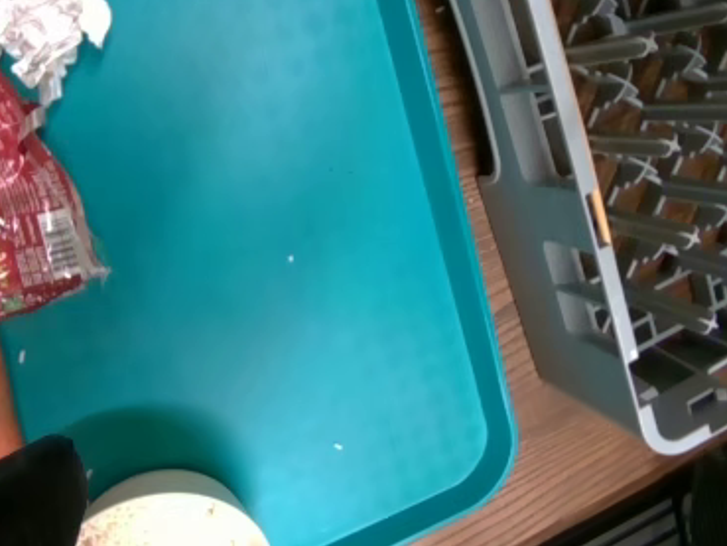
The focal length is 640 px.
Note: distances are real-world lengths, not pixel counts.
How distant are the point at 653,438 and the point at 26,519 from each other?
33.6 cm

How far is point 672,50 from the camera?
1.248 ft

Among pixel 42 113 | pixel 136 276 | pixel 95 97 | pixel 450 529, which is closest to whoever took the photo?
pixel 42 113

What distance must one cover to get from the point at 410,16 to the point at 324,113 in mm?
71

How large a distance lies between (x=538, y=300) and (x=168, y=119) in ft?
0.780

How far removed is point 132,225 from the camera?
34.4 centimetres

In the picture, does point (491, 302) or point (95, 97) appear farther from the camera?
point (491, 302)

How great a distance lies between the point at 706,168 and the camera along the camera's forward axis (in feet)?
1.398

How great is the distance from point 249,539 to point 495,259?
22.1 cm

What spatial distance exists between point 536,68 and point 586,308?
13.8 centimetres

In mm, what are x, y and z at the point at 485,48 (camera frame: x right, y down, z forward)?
(63, -115, 319)

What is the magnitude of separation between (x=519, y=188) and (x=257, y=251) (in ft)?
0.494

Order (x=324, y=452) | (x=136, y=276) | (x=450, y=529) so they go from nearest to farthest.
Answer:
1. (x=136, y=276)
2. (x=324, y=452)
3. (x=450, y=529)

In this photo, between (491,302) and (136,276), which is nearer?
(136,276)

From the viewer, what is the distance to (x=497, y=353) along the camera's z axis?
1.328 ft

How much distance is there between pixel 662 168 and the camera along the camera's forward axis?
1.369ft

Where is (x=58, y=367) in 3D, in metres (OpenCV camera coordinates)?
(-0.163, 0.050, 0.350)

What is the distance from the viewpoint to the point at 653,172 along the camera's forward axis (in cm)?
40.6

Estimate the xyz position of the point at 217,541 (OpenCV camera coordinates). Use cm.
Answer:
(-8.4, 15.4, 37.9)

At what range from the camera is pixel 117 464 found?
371mm

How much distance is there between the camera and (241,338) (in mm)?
373

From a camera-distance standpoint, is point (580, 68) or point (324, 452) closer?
point (580, 68)

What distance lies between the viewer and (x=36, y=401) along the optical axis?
0.351 meters
